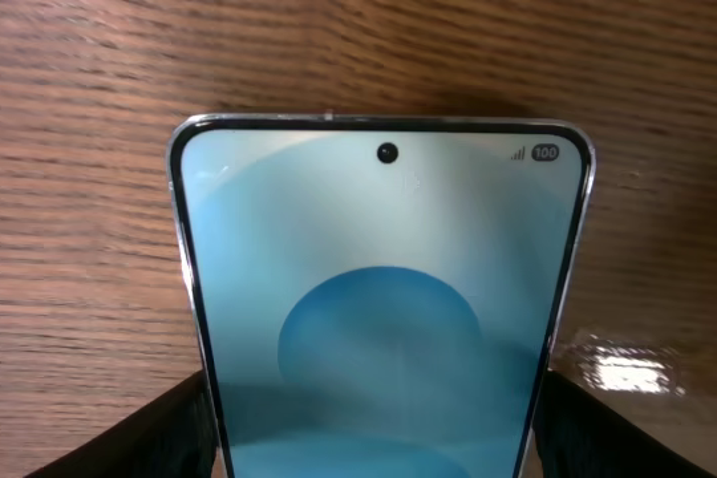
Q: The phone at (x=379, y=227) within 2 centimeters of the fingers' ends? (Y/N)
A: N
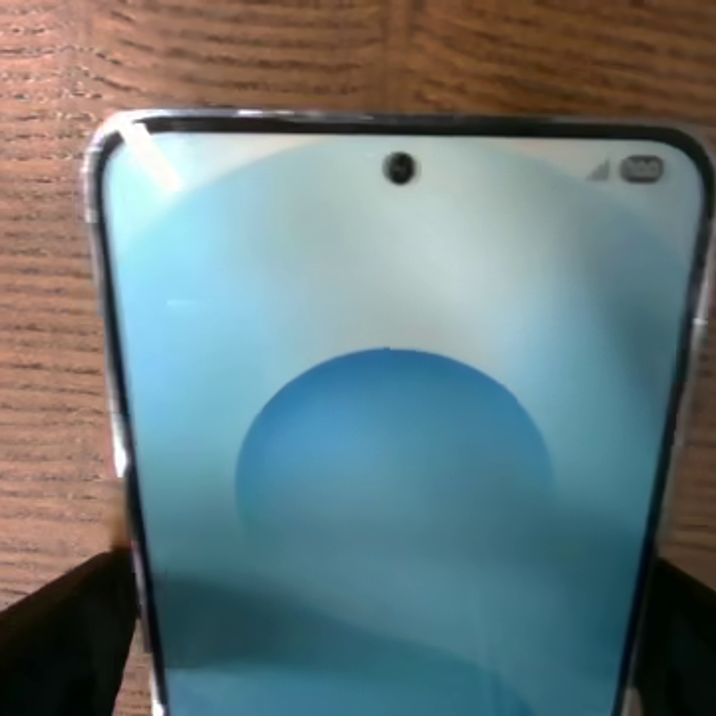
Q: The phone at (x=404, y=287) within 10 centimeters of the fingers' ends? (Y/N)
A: Y
